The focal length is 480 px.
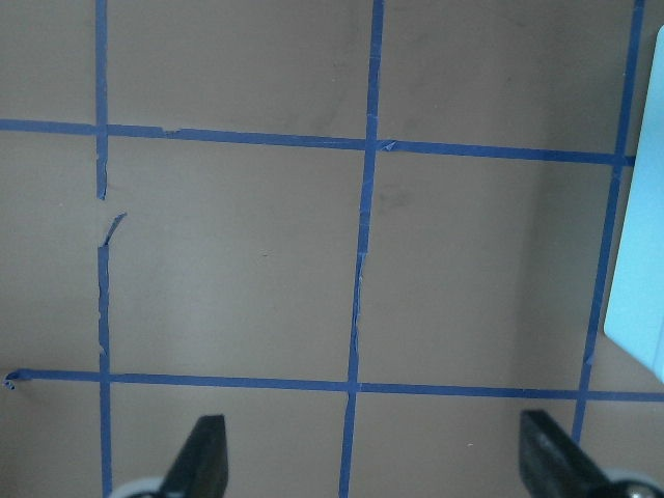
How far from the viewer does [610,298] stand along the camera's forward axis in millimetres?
482

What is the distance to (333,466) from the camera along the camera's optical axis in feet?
1.65

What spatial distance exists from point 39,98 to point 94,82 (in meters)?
0.05

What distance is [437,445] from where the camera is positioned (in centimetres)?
50.3

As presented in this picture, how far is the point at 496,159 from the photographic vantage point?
1.492 ft

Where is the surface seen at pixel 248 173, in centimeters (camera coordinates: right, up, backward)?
(-8.4, 6.7, -44.9)

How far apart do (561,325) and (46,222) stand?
0.51m

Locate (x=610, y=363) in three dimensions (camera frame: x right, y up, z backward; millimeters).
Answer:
(281, -122, -494)

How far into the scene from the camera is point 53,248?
45.4cm

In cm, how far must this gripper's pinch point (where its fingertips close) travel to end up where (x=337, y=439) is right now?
36.7

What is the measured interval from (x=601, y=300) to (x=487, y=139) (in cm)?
20.1

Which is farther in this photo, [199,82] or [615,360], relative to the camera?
[615,360]

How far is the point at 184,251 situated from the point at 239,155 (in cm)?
10.6

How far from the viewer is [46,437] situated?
487mm

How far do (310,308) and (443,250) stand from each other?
14.2 centimetres

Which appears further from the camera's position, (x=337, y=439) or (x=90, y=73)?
(x=337, y=439)

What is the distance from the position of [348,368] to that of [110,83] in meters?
0.35

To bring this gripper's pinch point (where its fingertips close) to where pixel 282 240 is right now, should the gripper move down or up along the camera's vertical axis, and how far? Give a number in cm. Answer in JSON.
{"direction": "up", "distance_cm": 6.5}

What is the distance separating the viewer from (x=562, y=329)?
0.49 m

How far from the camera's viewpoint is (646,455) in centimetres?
51.4

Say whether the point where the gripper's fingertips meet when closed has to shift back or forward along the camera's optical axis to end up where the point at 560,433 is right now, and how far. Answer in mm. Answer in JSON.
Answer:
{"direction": "back", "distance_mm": 31}

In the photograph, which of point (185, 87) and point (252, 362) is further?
point (252, 362)

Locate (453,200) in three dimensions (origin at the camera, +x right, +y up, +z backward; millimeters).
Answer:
(111, 43, -460)

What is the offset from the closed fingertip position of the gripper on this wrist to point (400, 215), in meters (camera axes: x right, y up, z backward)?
(0.049, 0.089, -0.301)

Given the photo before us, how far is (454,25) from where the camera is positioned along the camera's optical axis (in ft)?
1.42
